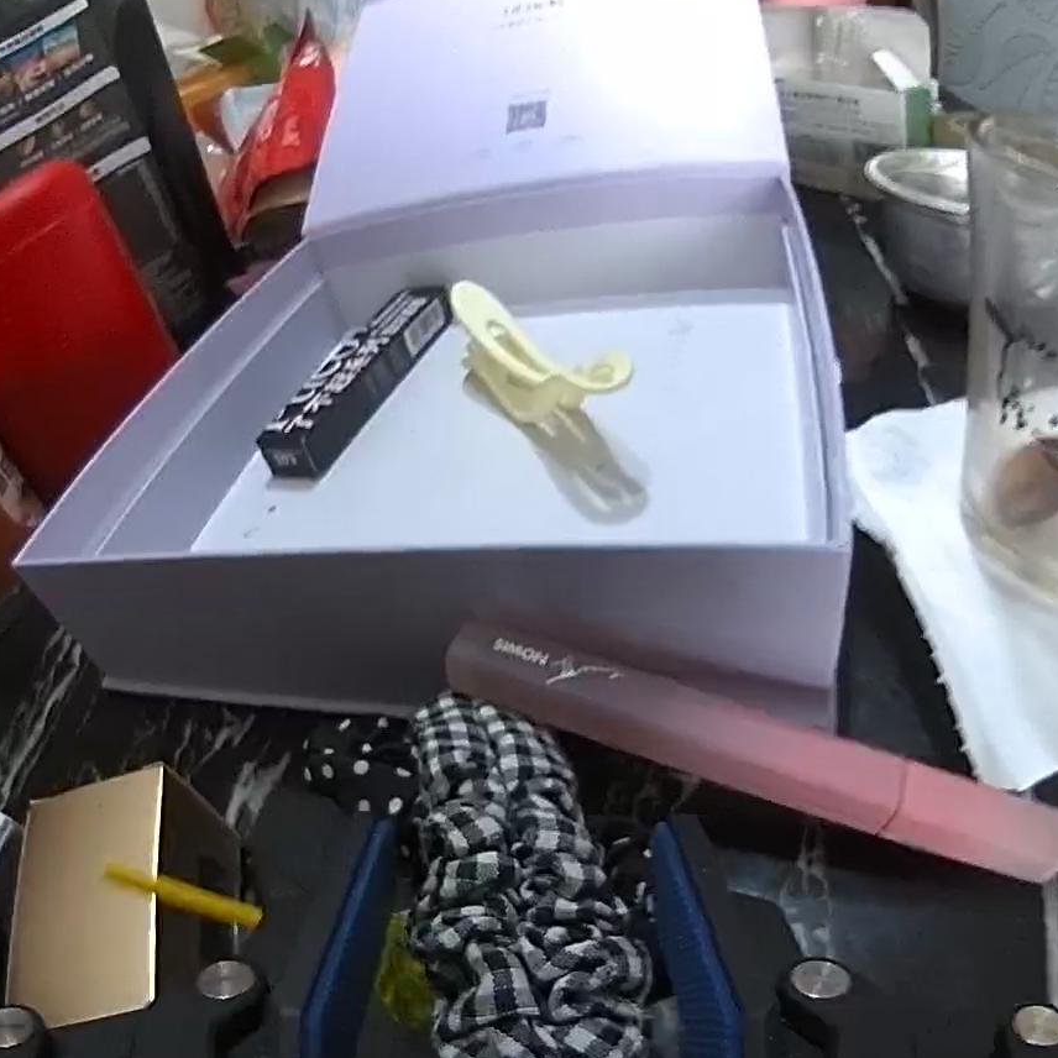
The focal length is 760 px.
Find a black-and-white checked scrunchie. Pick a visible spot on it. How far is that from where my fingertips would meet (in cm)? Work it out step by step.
Where the fingertips would meet: pixel (528, 840), depth: about 12.9 cm
Black-and-white checked scrunchie: pixel (522, 939), depth: about 10.1 cm
Ahead = object depth - fingertip depth = 10.1 - 12.9 = -2.8 cm
Right of the fingertips: about -0.1 cm
Down from the fingertips: about 0.7 cm
Distance = sqrt(ahead^2 + right^2 + down^2) = sqrt((-2.8)^2 + (-0.1)^2 + 0.7^2) = 2.9 cm
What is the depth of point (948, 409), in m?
0.214
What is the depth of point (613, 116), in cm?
26.8
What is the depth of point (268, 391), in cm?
29.7
